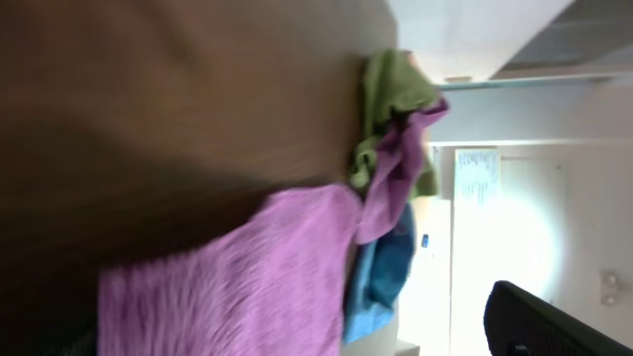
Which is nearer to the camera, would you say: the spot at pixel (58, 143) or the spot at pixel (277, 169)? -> the spot at pixel (58, 143)
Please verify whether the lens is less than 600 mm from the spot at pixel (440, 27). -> no
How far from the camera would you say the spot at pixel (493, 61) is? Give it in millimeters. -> about 1397 mm
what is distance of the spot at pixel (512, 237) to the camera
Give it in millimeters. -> about 3378 mm
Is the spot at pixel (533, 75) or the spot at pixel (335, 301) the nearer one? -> the spot at pixel (335, 301)
